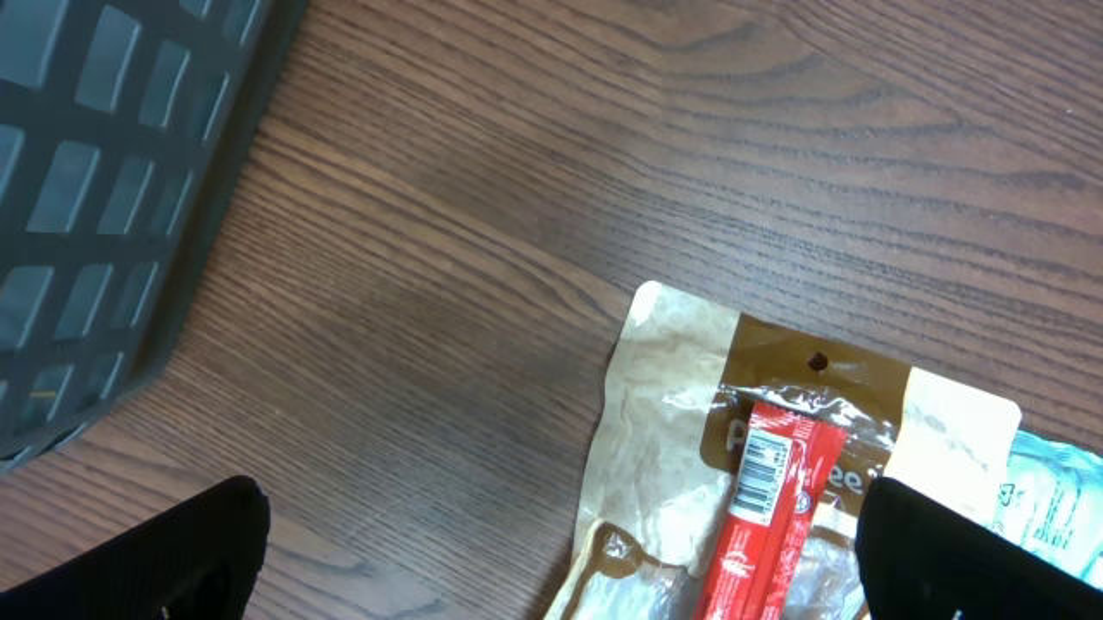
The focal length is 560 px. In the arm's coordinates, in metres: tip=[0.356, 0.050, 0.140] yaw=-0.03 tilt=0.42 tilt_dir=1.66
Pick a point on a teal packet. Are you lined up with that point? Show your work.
Teal packet: at (1052, 491)
Going straight down, the gripper lands at: (569, 376)
Gap right in the image ≈ 0.188 m
Gap up in the image ≈ -0.039 m
Image right, in the arm's axes = (cos(yaw), sin(yaw)) = (cos(-0.03), sin(-0.03)) = (1.000, -0.030)
Image up, in the arm's axes = (-sin(yaw), cos(yaw)) = (0.030, 1.000)
Move = gap right × image right + gap up × image up = 0.188 × (1.000, -0.030) + (-0.039) × (0.030, 1.000) = (0.187, -0.045) m
Target = tip + move = (0.356, 0.050) + (0.187, -0.045) = (0.543, 0.005) m
Distance to move = √(0.187² + (-0.045)²) = 0.192 m
Lined up (within 0.02 m)? 0.192 ≥ 0.02, so no
